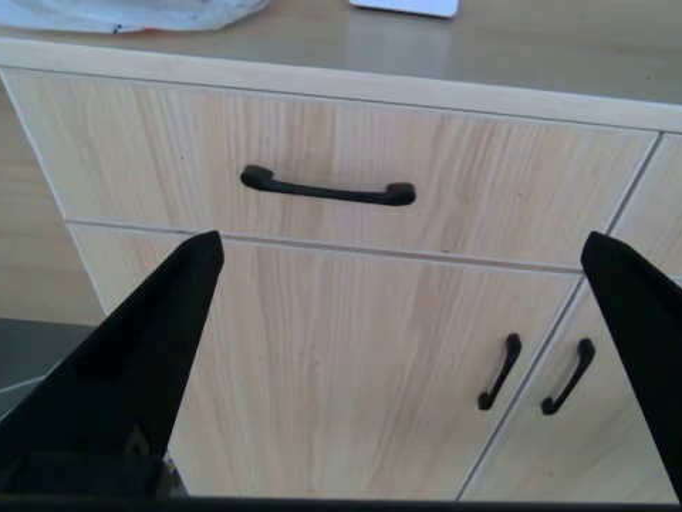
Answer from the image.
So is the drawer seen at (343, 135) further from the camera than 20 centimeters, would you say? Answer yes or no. Yes.
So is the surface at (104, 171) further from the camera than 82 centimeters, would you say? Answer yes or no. No.
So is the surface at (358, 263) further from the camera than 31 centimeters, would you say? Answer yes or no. Yes.
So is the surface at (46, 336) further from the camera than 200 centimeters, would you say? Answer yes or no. No.
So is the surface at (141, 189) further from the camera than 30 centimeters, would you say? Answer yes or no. Yes.
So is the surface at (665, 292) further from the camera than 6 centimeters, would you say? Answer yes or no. Yes.
